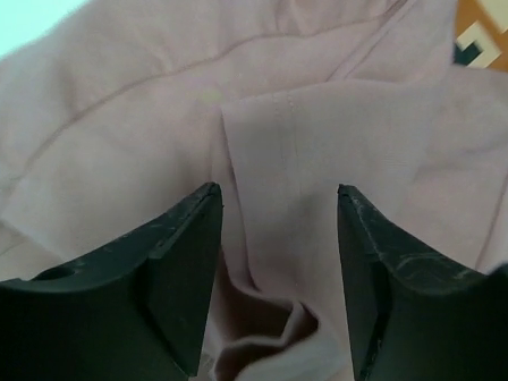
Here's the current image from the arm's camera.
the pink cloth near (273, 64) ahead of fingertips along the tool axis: 0.056 meters
